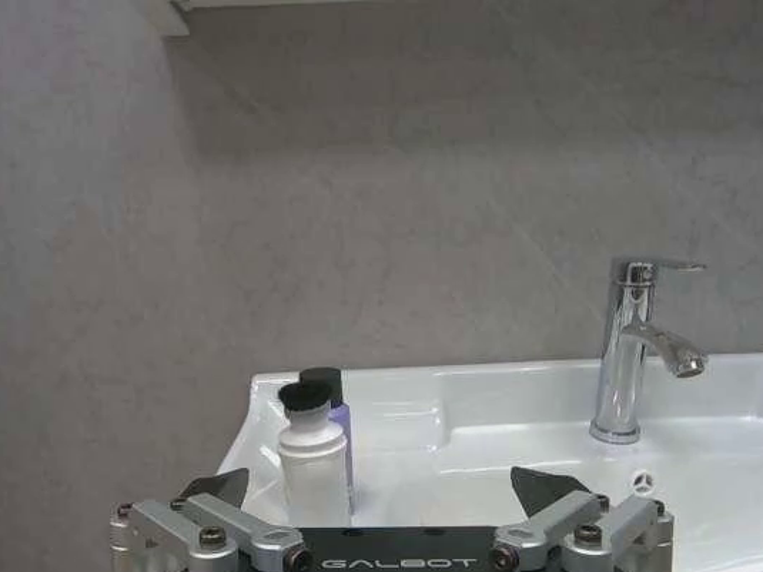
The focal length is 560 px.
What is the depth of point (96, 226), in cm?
61.5
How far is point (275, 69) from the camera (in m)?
0.58
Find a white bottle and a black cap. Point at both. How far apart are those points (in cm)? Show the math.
White bottle: at (313, 442), depth ≈ 30.5 cm
Black cap: at (303, 395), depth ≈ 31.4 cm
Offset across the image ≈ 2.6 cm
Depth offset = 31.4 - 30.5 = 0.9 cm
Distance = √(offset across the image² + depth offset²) = √(2.6² + 0.9²) = 2.8 cm
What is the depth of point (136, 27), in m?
0.57
